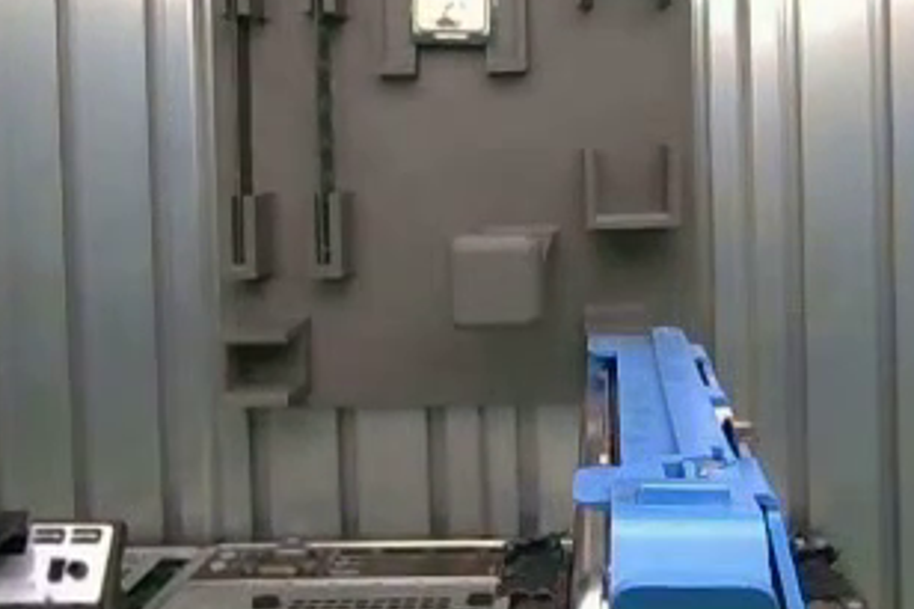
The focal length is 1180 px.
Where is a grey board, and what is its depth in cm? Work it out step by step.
Pixel: (455, 185)
Edges: (214, 159), (691, 147)
Size in pixels = sqrt((691 - 214)^2 + (159 - 147)^2) = 477 px
Real size: about 20.4 cm
Distance = focal length * real size / size in pixels = 1180 * 20.4 / 477 = 50.5 cm
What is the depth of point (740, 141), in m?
0.515
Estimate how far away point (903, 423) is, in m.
0.516
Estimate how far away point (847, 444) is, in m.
0.516
